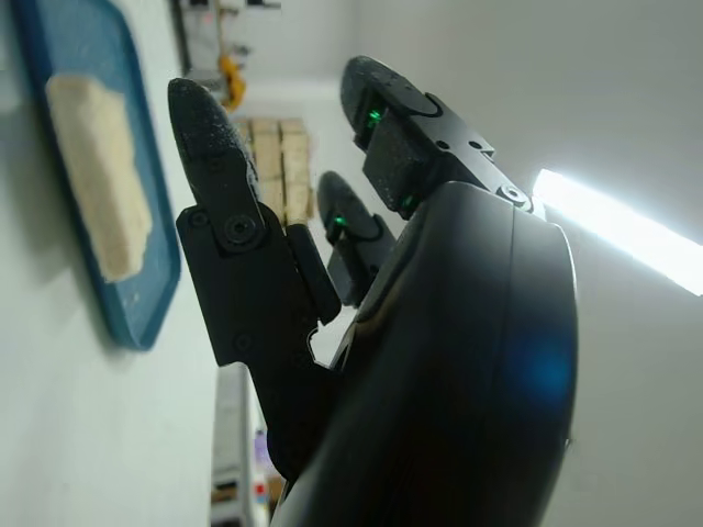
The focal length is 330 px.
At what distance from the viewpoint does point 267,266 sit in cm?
7.7

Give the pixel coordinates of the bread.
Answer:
(100,176)
